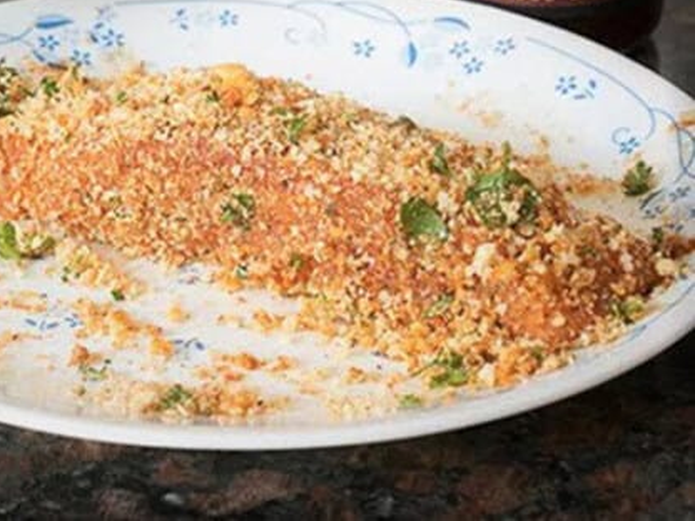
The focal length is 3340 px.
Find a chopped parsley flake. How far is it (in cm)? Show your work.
Position in the image: (503, 196)
Edges: (478, 174), (533, 221)
Span in the image = sqrt((533 - 478)^2 + (221 - 174)^2) = 72 px
Physical span: about 2.0 cm
Depth = focal length * physical span / span in the image = 3340 * 2.0 / 72 = 92.8 cm
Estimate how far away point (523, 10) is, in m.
1.078
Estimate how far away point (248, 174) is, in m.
0.960
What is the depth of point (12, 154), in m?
0.998
